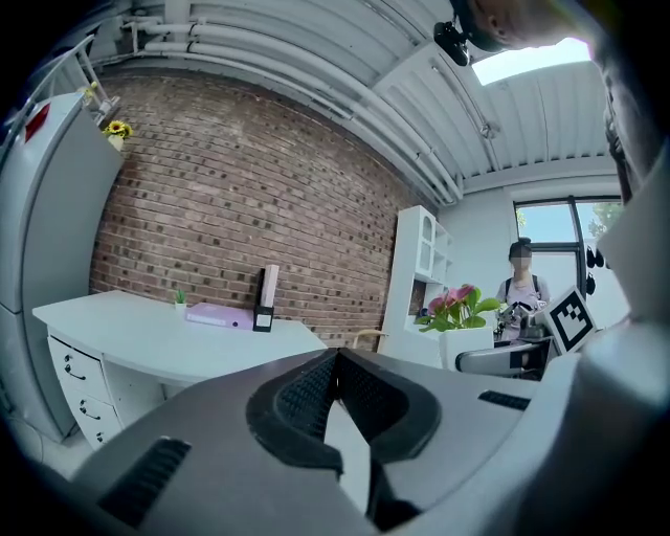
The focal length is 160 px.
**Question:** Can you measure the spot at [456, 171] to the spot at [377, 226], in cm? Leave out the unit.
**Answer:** 181.3

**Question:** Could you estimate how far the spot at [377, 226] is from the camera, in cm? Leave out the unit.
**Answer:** 149.0

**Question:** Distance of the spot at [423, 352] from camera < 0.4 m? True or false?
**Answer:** False

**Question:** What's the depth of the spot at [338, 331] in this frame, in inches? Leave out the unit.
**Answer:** 49.3

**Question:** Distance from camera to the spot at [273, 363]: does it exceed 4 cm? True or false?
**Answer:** True

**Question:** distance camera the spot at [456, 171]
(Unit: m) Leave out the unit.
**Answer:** 1.819

